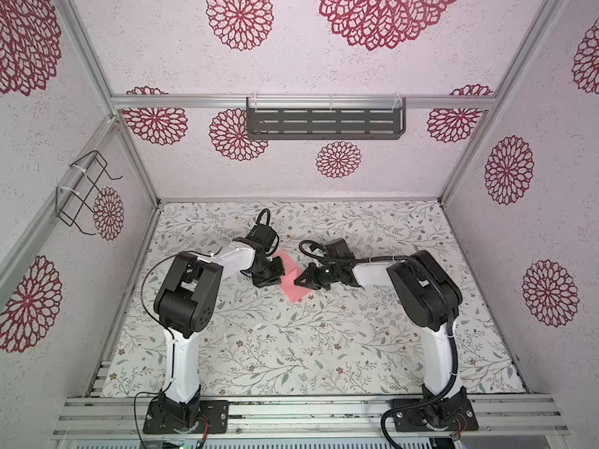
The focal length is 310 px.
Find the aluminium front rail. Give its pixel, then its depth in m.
(82, 417), 0.766 m
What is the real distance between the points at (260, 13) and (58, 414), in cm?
113.1
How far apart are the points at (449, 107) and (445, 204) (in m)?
0.426
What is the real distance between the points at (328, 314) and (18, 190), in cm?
82.3
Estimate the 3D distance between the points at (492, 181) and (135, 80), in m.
1.171
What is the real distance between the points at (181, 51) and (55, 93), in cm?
33.3
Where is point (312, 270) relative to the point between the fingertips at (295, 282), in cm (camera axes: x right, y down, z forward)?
4.9, -5.0, -8.3
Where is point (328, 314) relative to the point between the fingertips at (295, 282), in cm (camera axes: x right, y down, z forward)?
9.9, 8.7, -6.8
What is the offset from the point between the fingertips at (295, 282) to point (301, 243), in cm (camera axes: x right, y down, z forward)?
1.7, -13.0, -8.5
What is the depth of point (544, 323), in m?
0.810
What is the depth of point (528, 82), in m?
0.859
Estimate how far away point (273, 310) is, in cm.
94.0
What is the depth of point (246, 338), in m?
0.885
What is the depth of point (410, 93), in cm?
94.8
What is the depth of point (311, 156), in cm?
113.8
